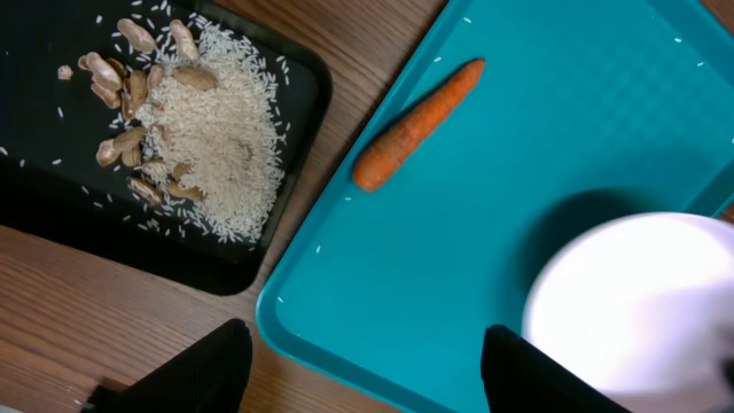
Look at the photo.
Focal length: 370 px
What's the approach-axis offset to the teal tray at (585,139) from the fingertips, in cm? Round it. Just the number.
23
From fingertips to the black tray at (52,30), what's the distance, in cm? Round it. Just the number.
30
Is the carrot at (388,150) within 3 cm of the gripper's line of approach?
yes
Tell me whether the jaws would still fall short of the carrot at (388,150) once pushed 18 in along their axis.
no
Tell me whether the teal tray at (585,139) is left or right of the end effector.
right
